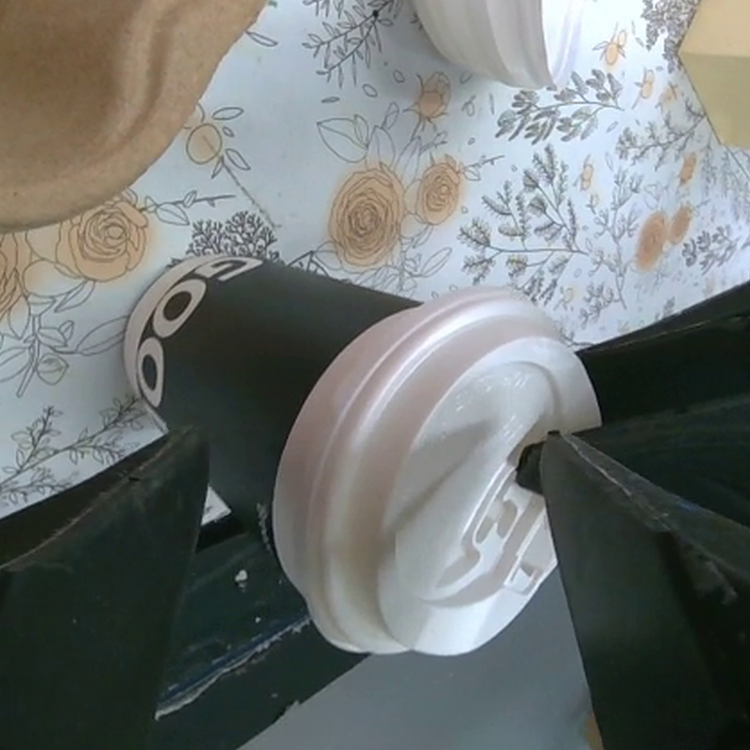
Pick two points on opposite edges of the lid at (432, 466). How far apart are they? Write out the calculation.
Physical size ~ 8.4 cm
Edges: (375, 652), (486, 291)
Size in pixels = sqrt((486 - 375)**2 + (652 - 291)**2) = 378 px
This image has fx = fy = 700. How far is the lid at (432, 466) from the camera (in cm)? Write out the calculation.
Depth = focal length * physical size / size in pixels = 700 * 8.4 / 378 = 15.6 cm
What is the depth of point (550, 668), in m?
0.59
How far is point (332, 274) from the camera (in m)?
0.27
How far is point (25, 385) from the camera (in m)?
0.20
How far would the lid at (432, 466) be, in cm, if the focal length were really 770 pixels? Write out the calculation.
Depth = focal length * physical size / size in pixels = 770 * 8.4 / 378 = 17.1 cm
